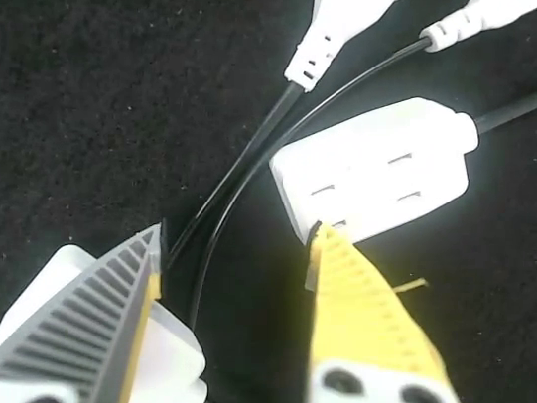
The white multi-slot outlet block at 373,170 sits 0.115 meters from the camera.
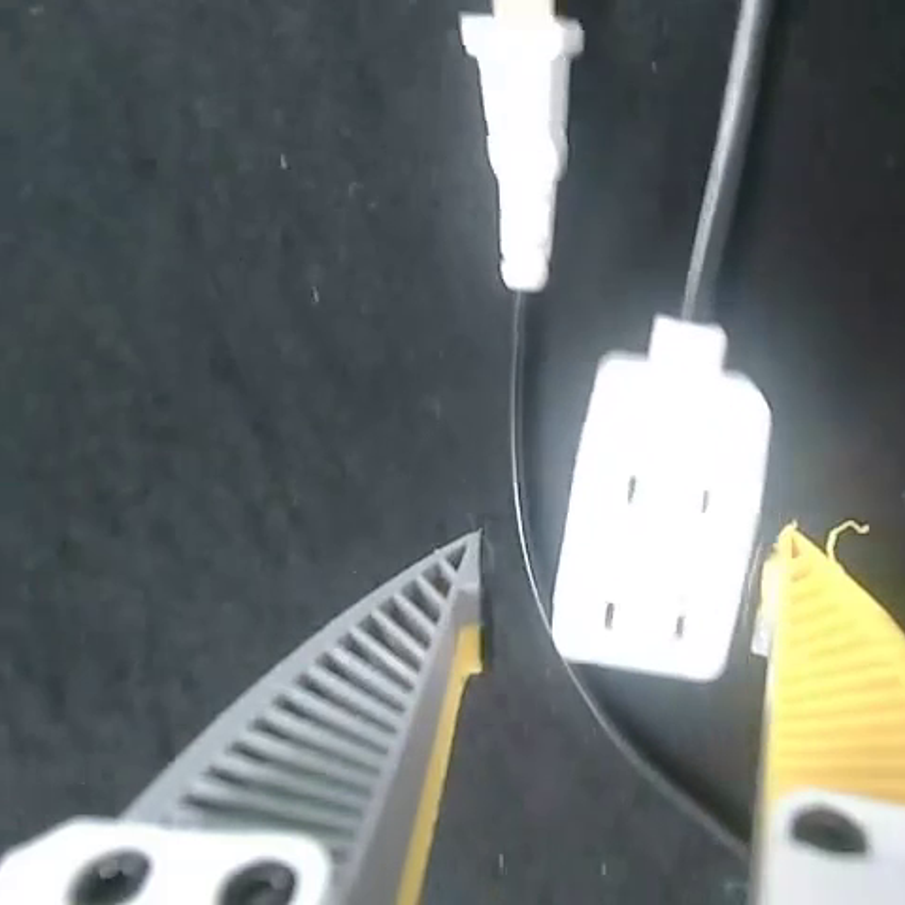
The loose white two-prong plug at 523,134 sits 0.121 meters from the camera.
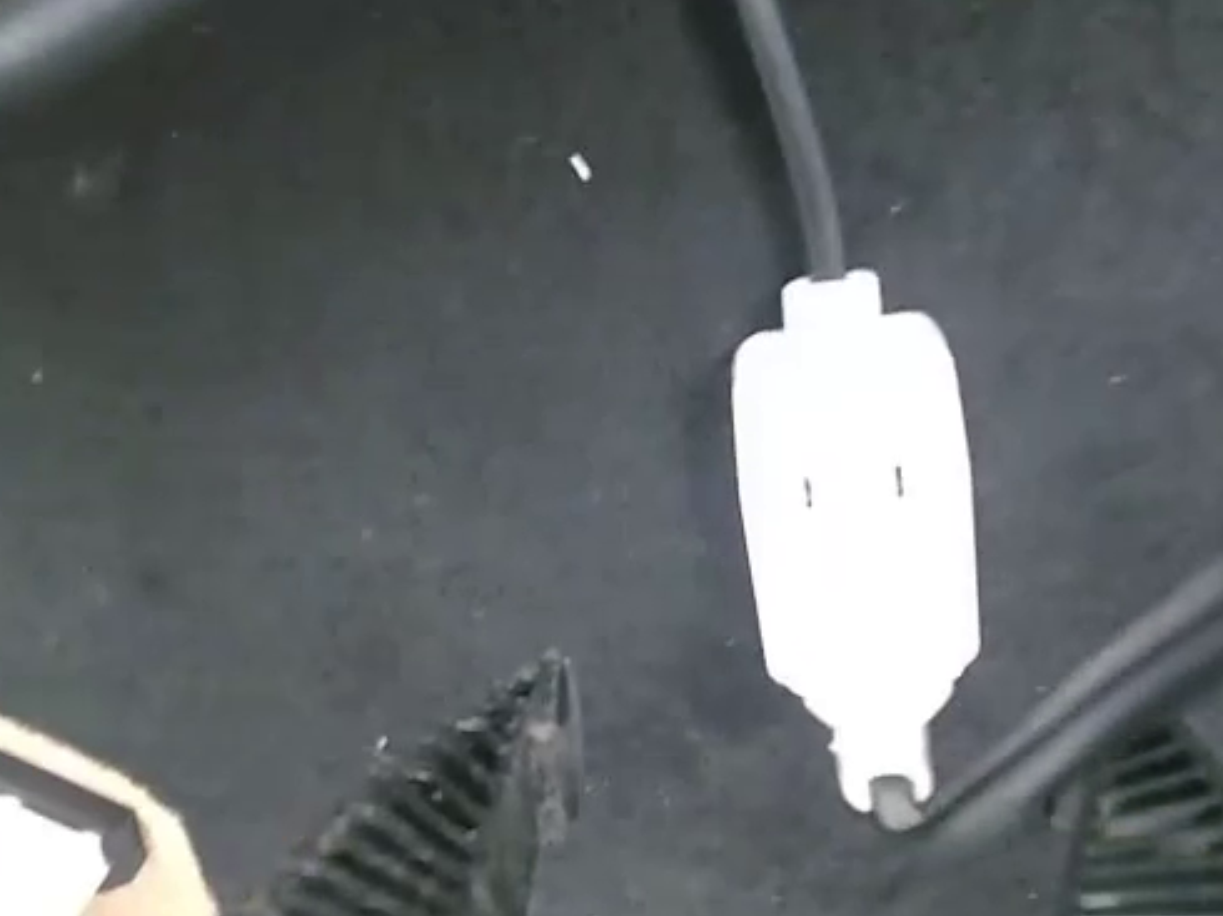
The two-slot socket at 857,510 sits 0.150 meters from the camera.
